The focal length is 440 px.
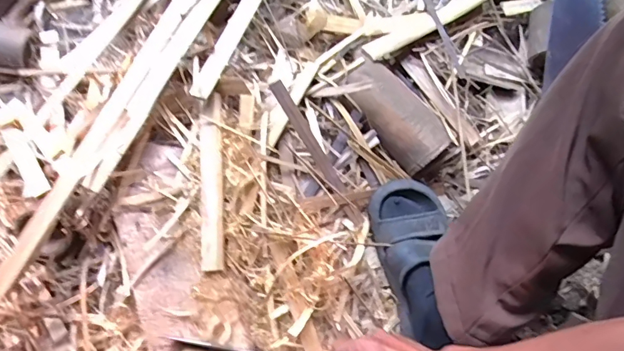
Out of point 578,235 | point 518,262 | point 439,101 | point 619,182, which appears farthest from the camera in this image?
point 439,101

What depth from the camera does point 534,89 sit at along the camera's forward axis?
646mm

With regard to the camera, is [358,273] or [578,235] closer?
[578,235]

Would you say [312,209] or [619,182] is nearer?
[619,182]

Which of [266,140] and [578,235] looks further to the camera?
[266,140]

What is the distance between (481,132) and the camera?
2.097 feet

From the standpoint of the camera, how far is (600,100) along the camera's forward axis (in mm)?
330

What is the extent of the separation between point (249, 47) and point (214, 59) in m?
0.104

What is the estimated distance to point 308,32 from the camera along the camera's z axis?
585 millimetres

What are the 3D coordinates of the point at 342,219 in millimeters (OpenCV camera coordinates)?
(41, 60, 605)

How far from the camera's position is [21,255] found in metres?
0.516

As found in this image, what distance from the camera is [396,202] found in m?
0.597

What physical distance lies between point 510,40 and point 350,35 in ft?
0.838

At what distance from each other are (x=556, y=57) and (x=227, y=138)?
454mm

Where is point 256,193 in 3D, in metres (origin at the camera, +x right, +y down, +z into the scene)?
(-0.071, 0.023, 0.564)

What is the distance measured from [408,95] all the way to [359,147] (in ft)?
0.342

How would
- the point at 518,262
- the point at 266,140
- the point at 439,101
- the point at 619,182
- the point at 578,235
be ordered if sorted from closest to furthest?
1. the point at 619,182
2. the point at 578,235
3. the point at 518,262
4. the point at 266,140
5. the point at 439,101

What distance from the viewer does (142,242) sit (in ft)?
1.862

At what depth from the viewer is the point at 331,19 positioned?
24.36 inches

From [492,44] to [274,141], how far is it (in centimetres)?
37.3

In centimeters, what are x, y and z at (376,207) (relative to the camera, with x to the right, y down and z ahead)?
(8.7, 4.2, 59.6)

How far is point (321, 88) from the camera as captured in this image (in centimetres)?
59.8

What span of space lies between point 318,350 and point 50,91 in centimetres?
53.9
